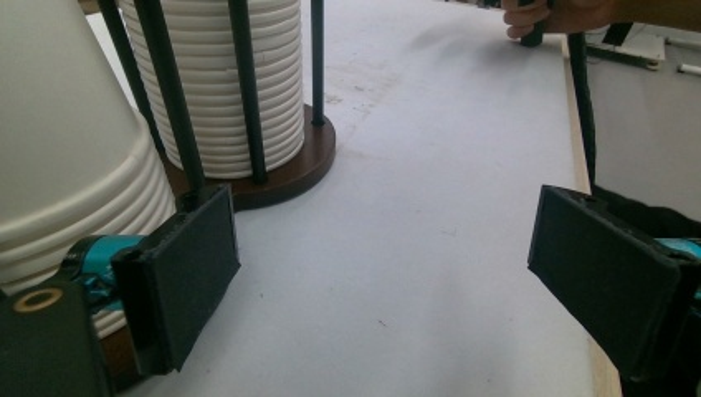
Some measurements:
Q1. camera to pixel <538, 136> distance pls
Roughly is fine.
A1. 26 centimetres

Q2. Please tell me the depth of pixel <240, 96> as seen from the camera. Roughly is fine.
A2. 15 centimetres

Q3. is pixel <678, 143> more distant from the lens than pixel <556, 70>
Yes or no?
A3. yes

Q4. Pixel <483, 196> or pixel <210, 224>: which one is farther away from the camera?
A4. pixel <483, 196>

Q5. From the camera, how far is pixel <359, 210>? Roughly is fine.
A5. 18 centimetres

